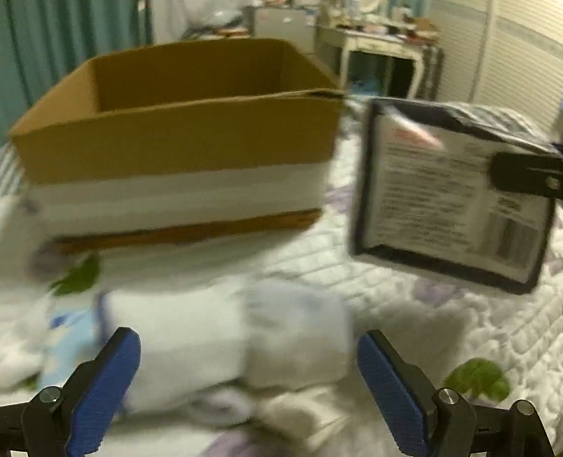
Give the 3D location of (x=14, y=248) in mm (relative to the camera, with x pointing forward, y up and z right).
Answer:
(208, -14, -250)

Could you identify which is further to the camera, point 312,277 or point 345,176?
point 345,176

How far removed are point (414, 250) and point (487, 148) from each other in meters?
0.06

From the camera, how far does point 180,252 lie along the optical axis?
9.51 inches

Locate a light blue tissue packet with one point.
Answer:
(72, 338)

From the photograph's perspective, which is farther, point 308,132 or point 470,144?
point 308,132

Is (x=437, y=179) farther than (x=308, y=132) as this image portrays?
No

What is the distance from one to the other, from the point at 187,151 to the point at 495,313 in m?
0.23

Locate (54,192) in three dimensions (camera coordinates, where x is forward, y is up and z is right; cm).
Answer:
(16.1, 2.7, -14.8)

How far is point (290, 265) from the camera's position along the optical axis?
24.8 centimetres

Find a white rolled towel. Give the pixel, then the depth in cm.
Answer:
(225, 343), 12.9 cm

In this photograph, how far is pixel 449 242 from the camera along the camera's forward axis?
0.423 feet

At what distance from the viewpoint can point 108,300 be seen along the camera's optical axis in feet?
0.41

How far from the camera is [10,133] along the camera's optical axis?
124 millimetres

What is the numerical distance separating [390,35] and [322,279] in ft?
7.09

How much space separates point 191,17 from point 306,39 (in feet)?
2.37

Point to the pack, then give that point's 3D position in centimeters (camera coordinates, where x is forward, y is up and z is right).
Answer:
(449, 195), at (12.4, 1.6, 7.6)

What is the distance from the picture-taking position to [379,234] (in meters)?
0.14

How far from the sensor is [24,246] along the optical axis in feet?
0.70

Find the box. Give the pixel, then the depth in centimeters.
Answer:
(176,135), 15.9 centimeters

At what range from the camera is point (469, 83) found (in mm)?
1873
